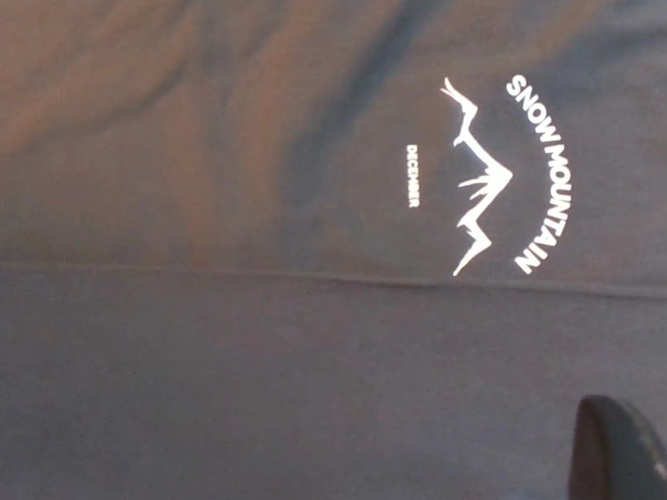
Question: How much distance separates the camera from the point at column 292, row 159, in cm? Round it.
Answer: 32cm.

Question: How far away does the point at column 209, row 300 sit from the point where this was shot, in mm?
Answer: 300mm.

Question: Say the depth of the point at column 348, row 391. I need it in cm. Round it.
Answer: 29cm.

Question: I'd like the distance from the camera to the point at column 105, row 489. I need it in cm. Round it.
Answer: 28cm.

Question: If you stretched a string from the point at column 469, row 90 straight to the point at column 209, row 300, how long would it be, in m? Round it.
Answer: 0.15m.

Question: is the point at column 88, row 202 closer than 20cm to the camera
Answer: No.

